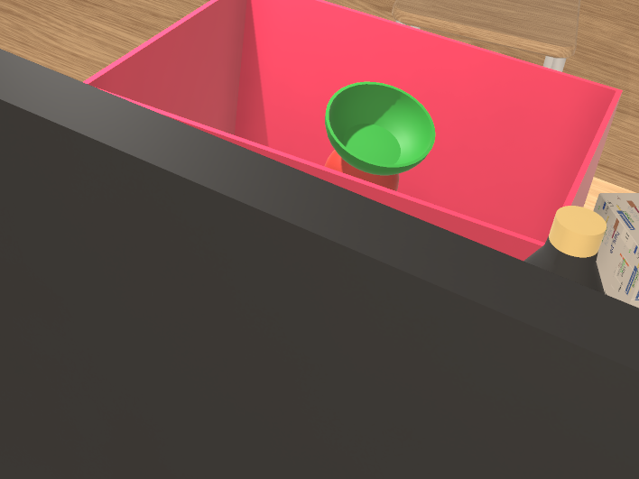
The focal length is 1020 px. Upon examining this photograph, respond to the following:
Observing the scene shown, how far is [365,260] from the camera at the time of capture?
21.5cm

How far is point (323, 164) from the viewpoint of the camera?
3.725ft

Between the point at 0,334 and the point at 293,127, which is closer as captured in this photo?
the point at 0,334

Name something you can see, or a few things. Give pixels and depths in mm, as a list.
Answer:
- bowl (378, 128): 981 mm

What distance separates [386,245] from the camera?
0.218 meters

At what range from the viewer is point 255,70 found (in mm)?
1110

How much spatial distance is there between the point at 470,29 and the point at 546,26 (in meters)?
0.201

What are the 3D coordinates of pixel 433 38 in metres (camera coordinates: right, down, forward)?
(0.113, -0.199, 1.005)

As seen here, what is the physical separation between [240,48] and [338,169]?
0.216 m

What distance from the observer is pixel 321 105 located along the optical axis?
1.098 m

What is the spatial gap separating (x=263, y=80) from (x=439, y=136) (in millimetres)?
204

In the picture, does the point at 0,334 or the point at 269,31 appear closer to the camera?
the point at 0,334

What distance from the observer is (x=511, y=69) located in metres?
0.988

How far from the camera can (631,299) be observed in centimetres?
85.7

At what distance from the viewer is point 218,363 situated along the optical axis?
25.4 cm

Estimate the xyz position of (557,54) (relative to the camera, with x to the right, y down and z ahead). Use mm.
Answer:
(549, -427, 2342)

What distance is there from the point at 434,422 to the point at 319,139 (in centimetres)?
90.5
